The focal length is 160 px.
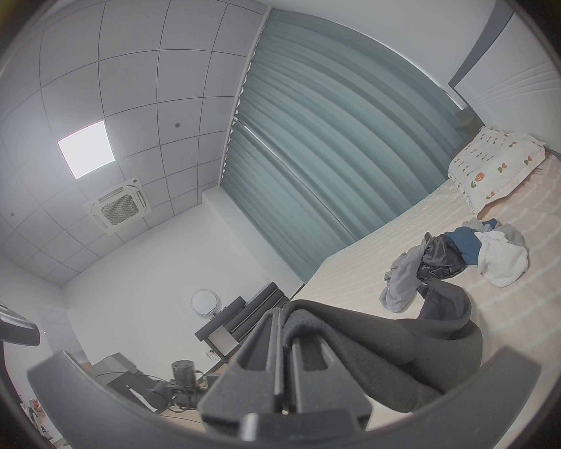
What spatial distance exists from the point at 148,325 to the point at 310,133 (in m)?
3.858

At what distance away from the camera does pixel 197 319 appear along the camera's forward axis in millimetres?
2400

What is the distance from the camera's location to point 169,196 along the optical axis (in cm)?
259.2

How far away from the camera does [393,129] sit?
3.579 ft

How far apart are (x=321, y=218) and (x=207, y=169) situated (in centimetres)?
229.4

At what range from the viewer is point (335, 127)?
4.681 ft

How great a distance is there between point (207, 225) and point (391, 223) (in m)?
3.323

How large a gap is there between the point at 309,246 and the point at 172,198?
8.760 feet

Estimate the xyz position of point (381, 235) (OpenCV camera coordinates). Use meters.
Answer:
(0.793, 0.087, 1.129)

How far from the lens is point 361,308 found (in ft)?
2.020

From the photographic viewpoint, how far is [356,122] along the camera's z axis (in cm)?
126.8

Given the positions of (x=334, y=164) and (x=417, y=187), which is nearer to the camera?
(x=417, y=187)

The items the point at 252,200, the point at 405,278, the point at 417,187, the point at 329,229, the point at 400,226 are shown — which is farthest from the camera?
the point at 252,200

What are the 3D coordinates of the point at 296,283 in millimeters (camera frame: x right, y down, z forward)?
(311, 1182, 3060)

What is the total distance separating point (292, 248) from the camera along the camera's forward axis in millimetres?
2851

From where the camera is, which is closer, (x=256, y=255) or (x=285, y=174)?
(x=285, y=174)

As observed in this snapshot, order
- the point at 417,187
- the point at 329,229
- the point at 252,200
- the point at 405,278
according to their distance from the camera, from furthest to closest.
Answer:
the point at 252,200
the point at 329,229
the point at 417,187
the point at 405,278

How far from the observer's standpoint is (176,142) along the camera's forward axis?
6.145 ft

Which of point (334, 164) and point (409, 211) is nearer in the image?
point (409, 211)

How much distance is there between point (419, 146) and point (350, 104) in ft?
2.387

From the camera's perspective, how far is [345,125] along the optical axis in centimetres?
135.1

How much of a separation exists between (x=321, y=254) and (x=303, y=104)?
2042 millimetres

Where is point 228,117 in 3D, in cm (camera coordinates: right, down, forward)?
(-82.5, -169.6, 219.0)
